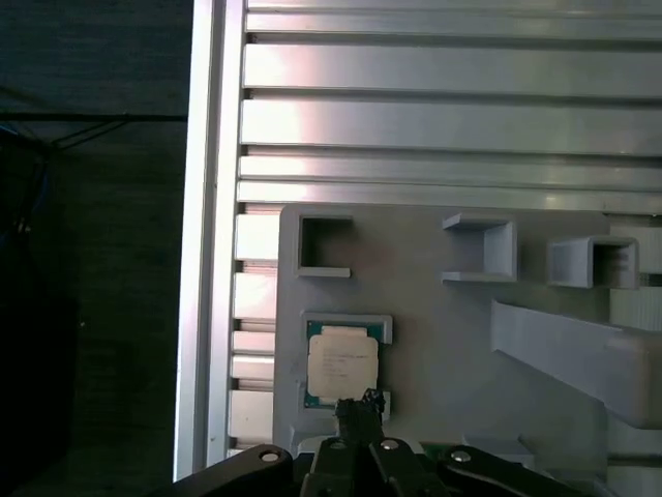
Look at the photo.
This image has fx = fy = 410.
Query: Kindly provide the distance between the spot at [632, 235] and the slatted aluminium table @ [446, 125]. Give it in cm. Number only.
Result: 14.5
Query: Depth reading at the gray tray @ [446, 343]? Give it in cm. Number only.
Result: 26.7
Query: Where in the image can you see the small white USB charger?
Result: not found
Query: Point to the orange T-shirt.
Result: no orange T-shirt in view
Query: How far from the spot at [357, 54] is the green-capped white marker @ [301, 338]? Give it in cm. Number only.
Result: green-capped white marker not found
